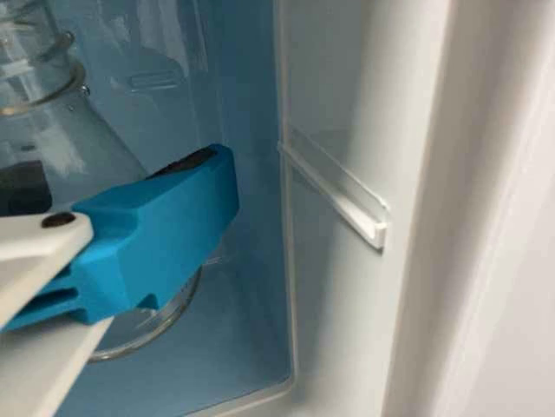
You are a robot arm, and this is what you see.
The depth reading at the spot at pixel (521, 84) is 0.072 meters.
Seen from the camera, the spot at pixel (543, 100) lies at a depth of 0.072 meters.
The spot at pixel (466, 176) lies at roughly 0.084 meters from the camera.
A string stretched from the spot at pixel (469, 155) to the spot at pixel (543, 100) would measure 0.016 meters.
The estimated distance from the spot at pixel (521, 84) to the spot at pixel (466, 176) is 0.021 meters.
